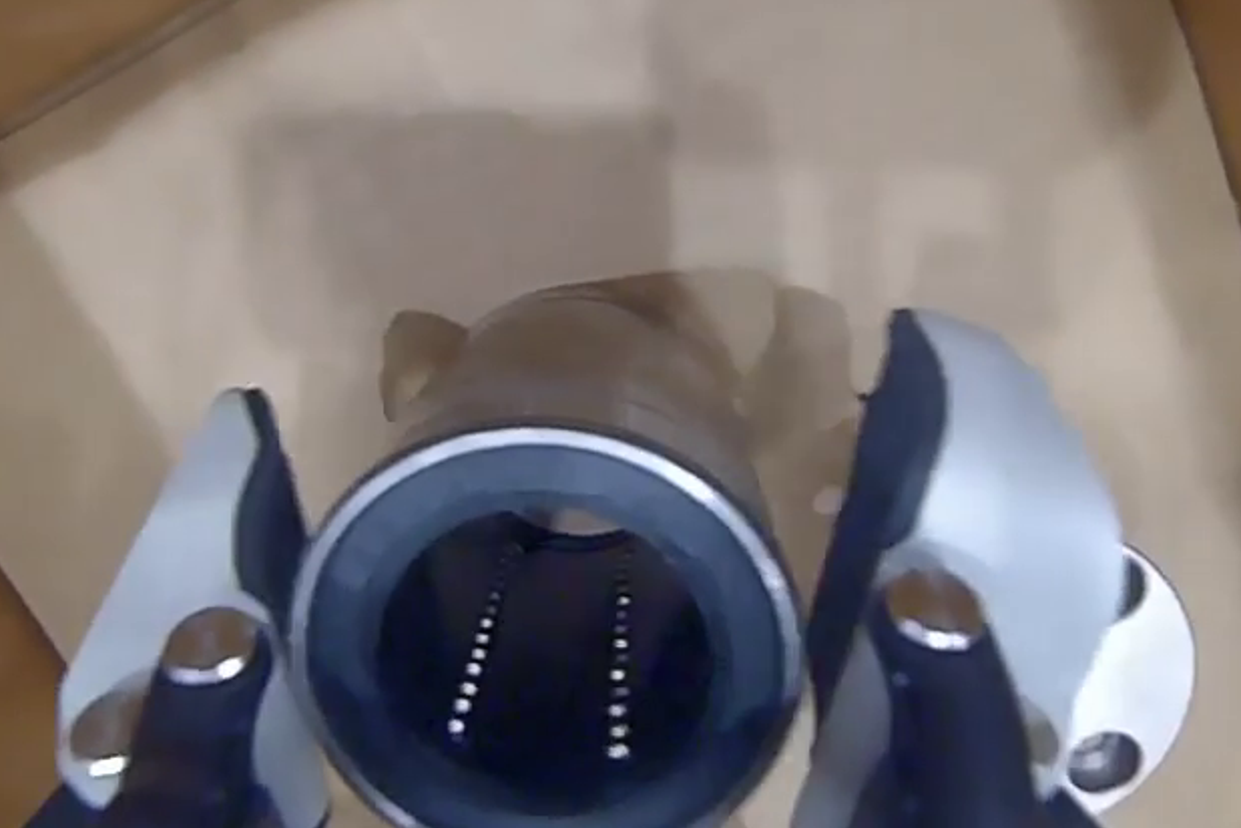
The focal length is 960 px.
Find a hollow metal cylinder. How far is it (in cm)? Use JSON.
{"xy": [503, 632], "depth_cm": 12.0}
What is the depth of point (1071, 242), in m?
0.147
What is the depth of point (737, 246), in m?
0.150
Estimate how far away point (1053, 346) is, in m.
0.152
